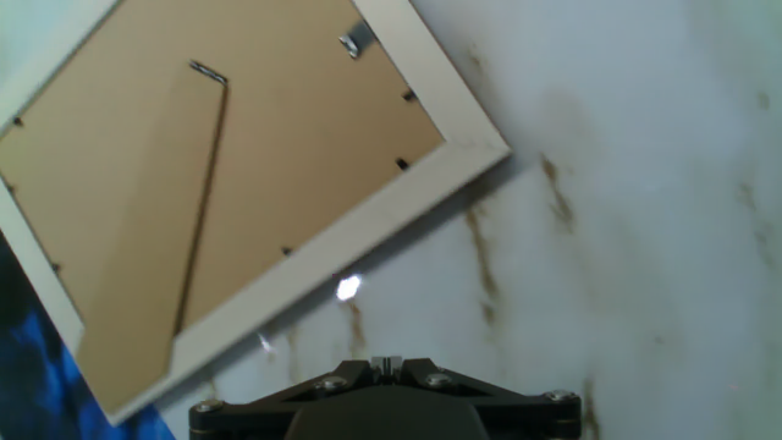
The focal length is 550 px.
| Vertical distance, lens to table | 12.2 inches. |
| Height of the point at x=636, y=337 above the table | 0.0 inches. |
